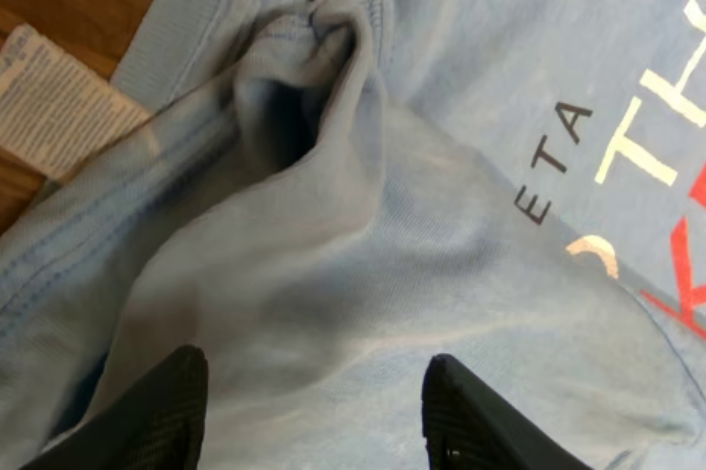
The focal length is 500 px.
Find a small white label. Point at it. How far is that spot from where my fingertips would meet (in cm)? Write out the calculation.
Where the fingertips would meet: pixel (314, 372), depth ≈ 9.5 cm
Small white label: pixel (41, 105), depth ≈ 11.7 cm
Forward = object depth − fingertip depth = 11.7 − 9.5 = 2.2 cm
Right of the fingertips ≈ -6.5 cm
Down from the fingertips ≈ -5.6 cm
Straight-line distance = √(forward² + right² + down²) = √(2.2² + (-6.5)² + (-5.6)²) = 8.9 cm
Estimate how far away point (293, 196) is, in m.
0.12
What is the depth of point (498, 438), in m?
0.06
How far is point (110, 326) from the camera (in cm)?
12.5
